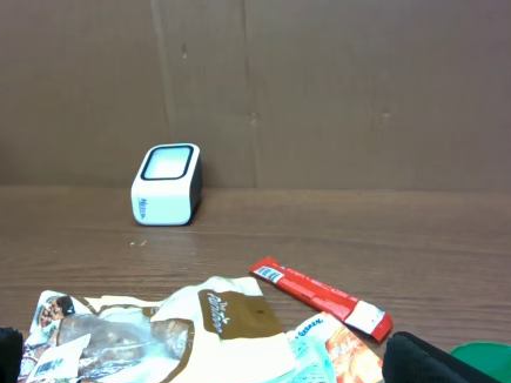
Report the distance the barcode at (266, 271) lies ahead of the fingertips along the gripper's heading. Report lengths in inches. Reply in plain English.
The fingertips would draw level with the barcode at (266, 271) after a forward move of 11.2 inches.

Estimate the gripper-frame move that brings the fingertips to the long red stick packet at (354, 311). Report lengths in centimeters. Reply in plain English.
Using the gripper's own axes, the move from the fingertips to the long red stick packet at (354, 311) is 13.4 centimeters to the right, 15.4 centimeters down and 20.2 centimeters forward.

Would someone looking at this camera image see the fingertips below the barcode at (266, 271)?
Yes.

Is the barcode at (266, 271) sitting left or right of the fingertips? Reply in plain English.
To center on the barcode at (266, 271), the arm must translate right.

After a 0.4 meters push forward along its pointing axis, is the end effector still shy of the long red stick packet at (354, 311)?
No

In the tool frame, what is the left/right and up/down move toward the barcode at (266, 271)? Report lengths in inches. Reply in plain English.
The sideways and vertical offset from the gripper's axis to the barcode at (266, 271) is 2.6 inches to the right and 6.6 inches down.

